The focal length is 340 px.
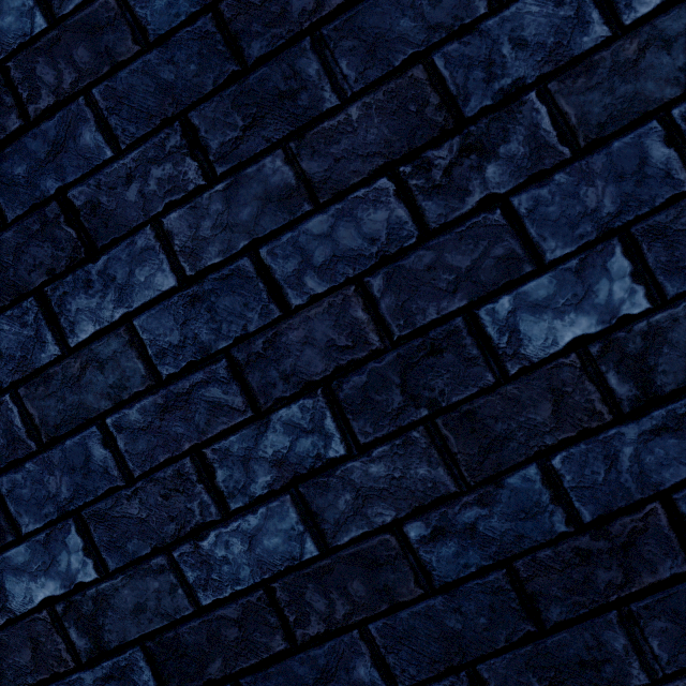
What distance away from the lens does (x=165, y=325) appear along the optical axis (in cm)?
87

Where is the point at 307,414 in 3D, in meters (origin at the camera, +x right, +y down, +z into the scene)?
(-0.09, 0.17, 0.84)

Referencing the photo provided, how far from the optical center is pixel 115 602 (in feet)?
2.96

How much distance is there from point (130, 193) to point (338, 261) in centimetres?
56

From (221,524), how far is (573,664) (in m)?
0.89

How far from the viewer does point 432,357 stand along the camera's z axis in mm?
802

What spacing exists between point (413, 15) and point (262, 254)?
0.65m

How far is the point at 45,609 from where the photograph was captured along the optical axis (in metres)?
0.92

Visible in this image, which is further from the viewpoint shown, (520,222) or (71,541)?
(71,541)

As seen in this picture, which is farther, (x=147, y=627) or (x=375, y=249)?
(x=147, y=627)

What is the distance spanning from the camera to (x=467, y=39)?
0.77 m

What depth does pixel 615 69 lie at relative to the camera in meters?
0.75

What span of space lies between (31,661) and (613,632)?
1.48 m

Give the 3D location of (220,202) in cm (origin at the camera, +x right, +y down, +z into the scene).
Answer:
(-30, -35, 84)

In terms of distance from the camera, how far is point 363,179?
81 cm

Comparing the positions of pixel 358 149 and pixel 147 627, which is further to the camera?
pixel 147 627

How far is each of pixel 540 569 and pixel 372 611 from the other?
16.0 inches

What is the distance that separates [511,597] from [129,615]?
3.17 feet

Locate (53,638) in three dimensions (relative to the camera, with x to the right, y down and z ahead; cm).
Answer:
(-78, 80, 92)

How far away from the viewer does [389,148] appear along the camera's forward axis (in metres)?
0.80

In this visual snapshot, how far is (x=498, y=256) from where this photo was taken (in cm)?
78
